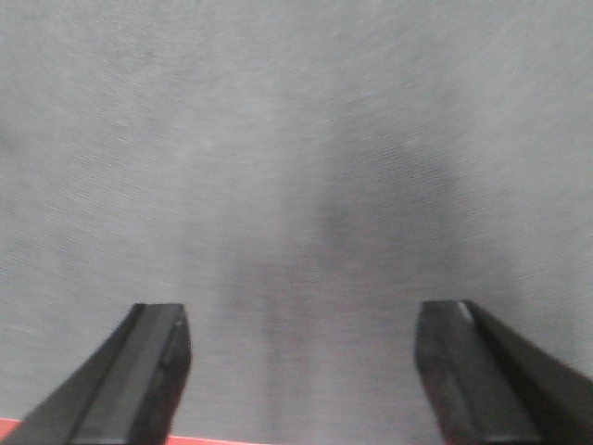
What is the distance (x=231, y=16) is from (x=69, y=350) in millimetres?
186

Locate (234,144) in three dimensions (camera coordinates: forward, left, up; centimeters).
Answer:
(22.9, 3.1, 3.1)

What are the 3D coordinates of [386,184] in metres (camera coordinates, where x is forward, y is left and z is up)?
(0.216, -0.043, 0.010)

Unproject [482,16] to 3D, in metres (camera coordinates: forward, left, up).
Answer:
(0.225, -0.091, 0.093)

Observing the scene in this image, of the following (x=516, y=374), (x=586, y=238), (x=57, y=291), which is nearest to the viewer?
(x=516, y=374)

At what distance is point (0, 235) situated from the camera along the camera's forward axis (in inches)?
9.23

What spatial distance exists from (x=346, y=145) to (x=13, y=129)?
0.576 feet

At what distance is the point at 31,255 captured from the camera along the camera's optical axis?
231mm

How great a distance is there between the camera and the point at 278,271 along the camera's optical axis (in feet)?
0.706

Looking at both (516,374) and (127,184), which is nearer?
(516,374)

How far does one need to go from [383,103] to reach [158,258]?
0.133 meters

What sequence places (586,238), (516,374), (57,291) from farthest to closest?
(57,291) > (586,238) > (516,374)

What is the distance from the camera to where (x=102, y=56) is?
0.246m

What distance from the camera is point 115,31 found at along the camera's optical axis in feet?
0.811

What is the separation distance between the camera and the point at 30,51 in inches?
9.87

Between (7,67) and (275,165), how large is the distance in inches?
6.25

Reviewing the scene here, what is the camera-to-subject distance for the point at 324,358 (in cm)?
20.6

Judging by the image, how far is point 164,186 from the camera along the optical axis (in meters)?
0.229

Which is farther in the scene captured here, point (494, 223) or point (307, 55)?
point (307, 55)

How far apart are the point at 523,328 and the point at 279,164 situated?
0.131 metres

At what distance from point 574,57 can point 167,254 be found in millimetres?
214

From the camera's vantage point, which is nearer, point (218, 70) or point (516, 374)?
point (516, 374)

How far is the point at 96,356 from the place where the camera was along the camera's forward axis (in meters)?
0.092
